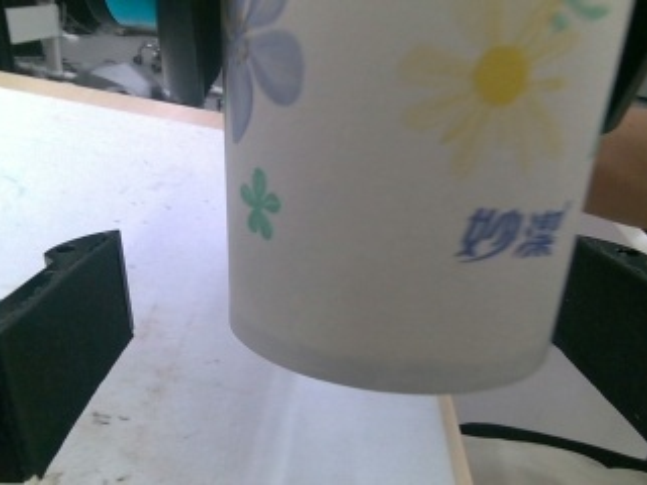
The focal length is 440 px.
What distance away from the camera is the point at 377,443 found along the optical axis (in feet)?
0.691

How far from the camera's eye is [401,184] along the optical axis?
0.073 m

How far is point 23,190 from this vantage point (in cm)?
32.1

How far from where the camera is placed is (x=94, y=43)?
9.551ft

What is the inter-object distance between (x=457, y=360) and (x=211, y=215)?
0.959ft

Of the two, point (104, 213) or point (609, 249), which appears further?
point (104, 213)

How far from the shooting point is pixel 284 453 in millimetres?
196

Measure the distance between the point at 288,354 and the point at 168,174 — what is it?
34.0 cm

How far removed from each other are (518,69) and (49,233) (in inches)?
12.09

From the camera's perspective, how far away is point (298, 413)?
21.5 cm

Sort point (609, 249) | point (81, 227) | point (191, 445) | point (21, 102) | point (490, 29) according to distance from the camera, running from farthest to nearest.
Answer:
point (21, 102), point (81, 227), point (191, 445), point (609, 249), point (490, 29)

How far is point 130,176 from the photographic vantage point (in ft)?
1.221

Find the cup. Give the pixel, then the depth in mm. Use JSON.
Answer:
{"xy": [405, 203], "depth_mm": 73}

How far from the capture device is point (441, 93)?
68mm

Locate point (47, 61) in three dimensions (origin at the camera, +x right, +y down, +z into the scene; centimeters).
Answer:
(-145.1, -95.2, 220.7)

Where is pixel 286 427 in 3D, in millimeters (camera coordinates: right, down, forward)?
(-18, 88, 207)

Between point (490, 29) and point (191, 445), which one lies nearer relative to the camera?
point (490, 29)

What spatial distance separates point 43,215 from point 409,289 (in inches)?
12.27
